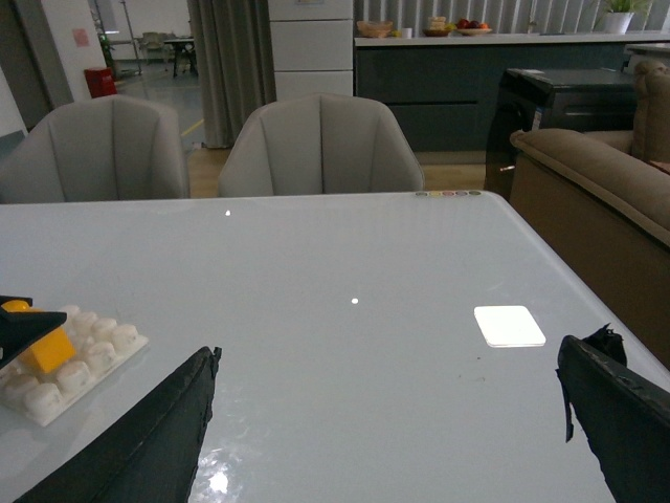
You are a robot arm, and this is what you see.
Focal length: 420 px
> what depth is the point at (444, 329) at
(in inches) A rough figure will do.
about 20 in
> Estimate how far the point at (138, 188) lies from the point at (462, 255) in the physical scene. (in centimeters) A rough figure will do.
about 78 cm
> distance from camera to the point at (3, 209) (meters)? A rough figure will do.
about 0.86 m
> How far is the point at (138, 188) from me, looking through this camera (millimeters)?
about 1009 mm
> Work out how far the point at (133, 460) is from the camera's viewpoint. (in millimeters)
about 67 mm
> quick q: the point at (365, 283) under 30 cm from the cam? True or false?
false
